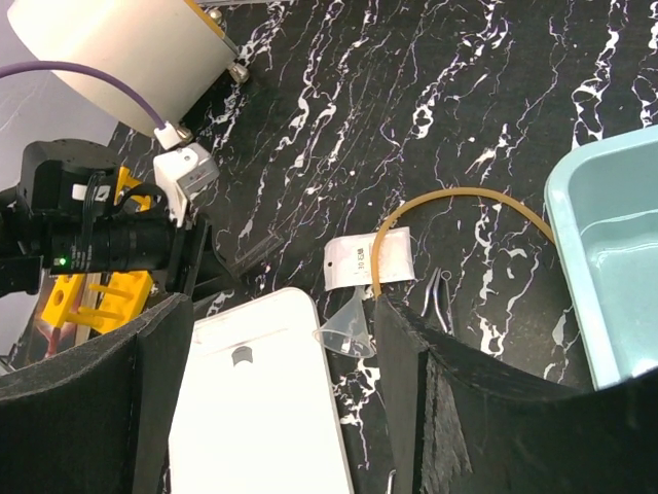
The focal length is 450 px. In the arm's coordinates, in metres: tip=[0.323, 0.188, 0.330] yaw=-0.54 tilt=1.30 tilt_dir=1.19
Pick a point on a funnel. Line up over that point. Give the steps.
Funnel: pixel (343, 337)
Going straight down, the gripper lands at: (464, 382)
Offset right in the image: about -0.114 m
Offset up in the image: about 0.053 m
Image right, in the arm's axes = (cos(yaw), sin(yaw)) = (cos(-0.54), sin(-0.54)) = (0.858, -0.514)
Image up, in the arm's axes = (-sin(yaw), cos(yaw)) = (0.514, 0.858)
Move = offset right * image right + offset up * image up = -0.114 * (0.858, -0.514) + 0.053 * (0.514, 0.858) = (-0.071, 0.104) m
Target = tip + move = (0.323, 0.188) + (-0.071, 0.104) = (0.252, 0.292) m
Length of the move = sqrt((-0.071)^2 + 0.104^2) = 0.126 m
Lined up before moving (within 0.02 m)? 0.126 >= 0.02, so no
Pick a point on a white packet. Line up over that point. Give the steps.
White packet: pixel (346, 249)
Going straight down, the gripper lands at: (464, 382)
Offset right in the image: about -0.102 m
Offset up in the image: about 0.144 m
Image right, in the arm's axes = (cos(yaw), sin(yaw)) = (cos(-0.54), sin(-0.54)) = (0.858, -0.514)
Image up, in the arm's axes = (-sin(yaw), cos(yaw)) = (0.514, 0.858)
Move = offset right * image right + offset up * image up = -0.102 * (0.858, -0.514) + 0.144 * (0.514, 0.858) = (-0.013, 0.176) m
Target = tip + move = (0.323, 0.188) + (-0.013, 0.176) = (0.310, 0.364) m
Length of the move = sqrt((-0.013)^2 + 0.176^2) = 0.176 m
Lined up before moving (within 0.02 m)? 0.176 >= 0.02, so no
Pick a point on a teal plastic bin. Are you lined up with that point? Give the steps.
Teal plastic bin: pixel (644, 187)
Going straight down, the gripper lands at: (464, 382)
Offset right in the image: about 0.153 m
Offset up in the image: about 0.113 m
Image right, in the arm's axes = (cos(yaw), sin(yaw)) = (cos(-0.54), sin(-0.54)) = (0.858, -0.514)
Image up, in the arm's axes = (-sin(yaw), cos(yaw)) = (0.514, 0.858)
Move = offset right * image right + offset up * image up = 0.153 * (0.858, -0.514) + 0.113 * (0.514, 0.858) = (0.189, 0.018) m
Target = tip + move = (0.323, 0.188) + (0.189, 0.018) = (0.512, 0.206) m
Length of the move = sqrt(0.189^2 + 0.018^2) = 0.190 m
Lined up (within 0.02 m)? 0.190 >= 0.02, so no
